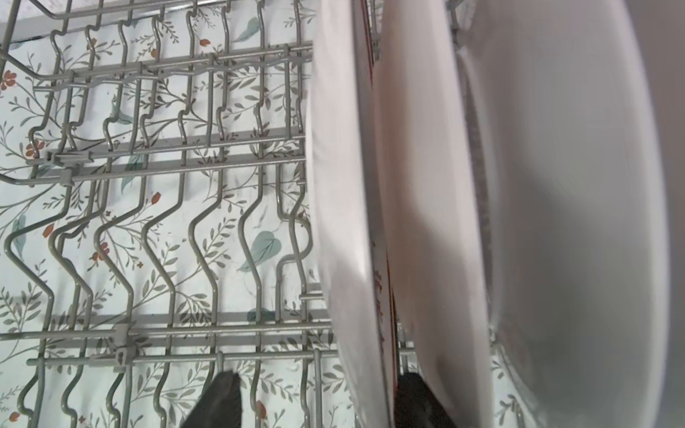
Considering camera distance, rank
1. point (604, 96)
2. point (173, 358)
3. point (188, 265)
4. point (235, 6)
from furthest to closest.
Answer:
1. point (235, 6)
2. point (188, 265)
3. point (173, 358)
4. point (604, 96)

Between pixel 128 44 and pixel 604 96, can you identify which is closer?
pixel 604 96

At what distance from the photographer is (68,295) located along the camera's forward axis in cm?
25.0

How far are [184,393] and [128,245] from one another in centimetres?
10.0

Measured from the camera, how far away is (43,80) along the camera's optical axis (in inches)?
10.95

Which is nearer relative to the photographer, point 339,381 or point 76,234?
point 339,381

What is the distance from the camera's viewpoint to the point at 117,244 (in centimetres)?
25.4

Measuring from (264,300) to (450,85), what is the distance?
0.200 m

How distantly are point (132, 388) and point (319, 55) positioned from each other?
9.57 inches

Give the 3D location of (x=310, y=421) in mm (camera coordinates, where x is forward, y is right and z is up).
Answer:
(223, -20, -111)

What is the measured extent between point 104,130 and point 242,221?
0.137m

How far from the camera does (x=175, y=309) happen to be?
241 millimetres

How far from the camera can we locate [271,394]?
0.227 meters

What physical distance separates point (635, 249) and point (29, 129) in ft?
1.248

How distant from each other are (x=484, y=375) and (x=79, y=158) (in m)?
0.294

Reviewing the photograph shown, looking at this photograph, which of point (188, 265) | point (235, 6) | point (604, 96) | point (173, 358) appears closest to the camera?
point (604, 96)

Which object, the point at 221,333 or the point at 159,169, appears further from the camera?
the point at 159,169

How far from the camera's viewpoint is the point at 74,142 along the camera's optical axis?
10.78 inches

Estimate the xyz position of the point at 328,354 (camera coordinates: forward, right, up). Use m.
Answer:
(0.226, -0.009, -0.077)

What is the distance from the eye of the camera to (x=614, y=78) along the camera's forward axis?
2.67 inches

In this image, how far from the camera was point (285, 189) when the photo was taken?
0.253 meters

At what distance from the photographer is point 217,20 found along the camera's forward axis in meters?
0.286

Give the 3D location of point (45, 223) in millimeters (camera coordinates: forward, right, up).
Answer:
(243, -206, -6)
